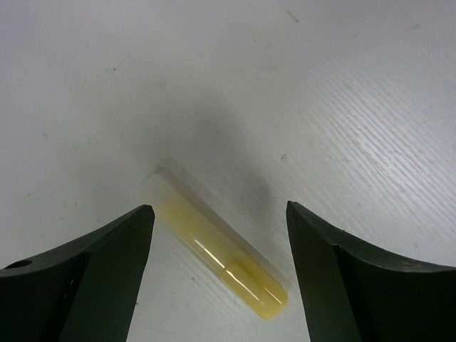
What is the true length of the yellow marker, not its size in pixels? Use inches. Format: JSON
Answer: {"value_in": 4.7}
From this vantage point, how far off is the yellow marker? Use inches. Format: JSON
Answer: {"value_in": 7.1}
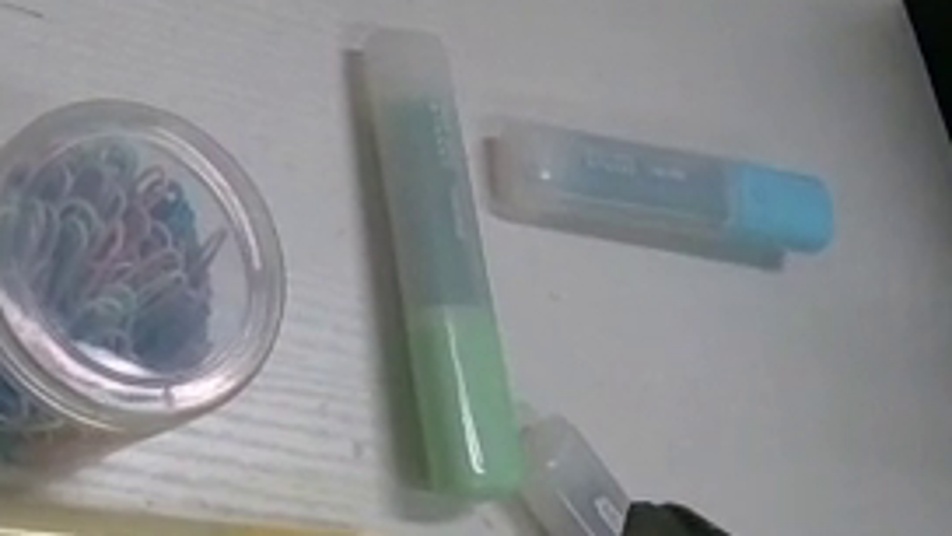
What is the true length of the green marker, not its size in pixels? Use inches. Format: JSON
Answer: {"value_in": 4.6}
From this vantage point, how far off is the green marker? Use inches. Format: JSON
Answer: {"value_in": 12.5}
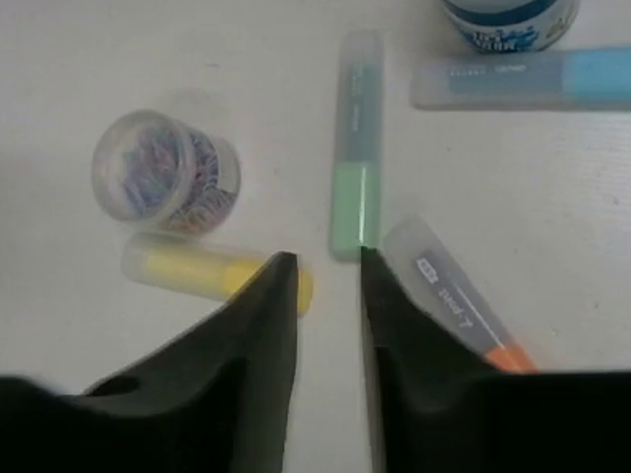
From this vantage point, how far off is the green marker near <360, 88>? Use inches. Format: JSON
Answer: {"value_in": 12.7}
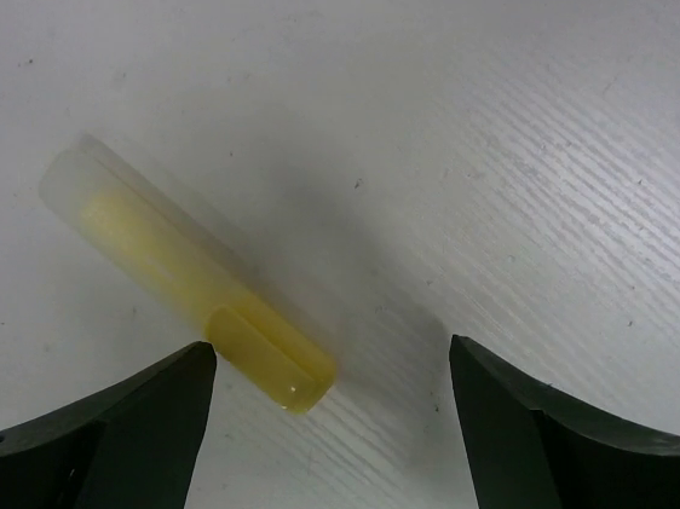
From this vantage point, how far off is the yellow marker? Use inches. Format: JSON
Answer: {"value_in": 6.5}
